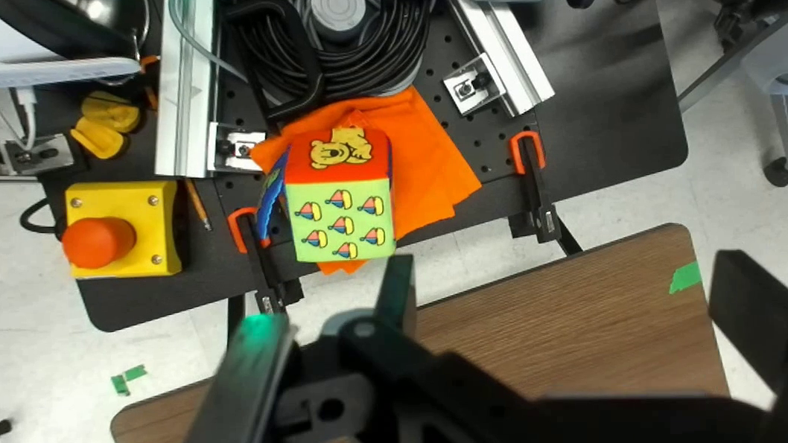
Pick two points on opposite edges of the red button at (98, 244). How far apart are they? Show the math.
Physical size ≈ 4.0 cm
Edges: (98, 218), (98, 268)
Size in pixels = 268 - 218 = 50 px
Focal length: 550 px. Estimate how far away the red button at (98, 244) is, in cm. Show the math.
Distance = focal length * physical size / size in pixels = 550 * 4.0 / 50 = 44.0 cm
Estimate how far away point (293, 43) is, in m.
0.47
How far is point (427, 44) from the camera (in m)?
0.52
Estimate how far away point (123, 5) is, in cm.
45.4
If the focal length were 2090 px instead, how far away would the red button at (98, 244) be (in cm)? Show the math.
Distance = focal length * physical size / size in pixels = 2090 * 4.0 / 50 = 167.2 cm
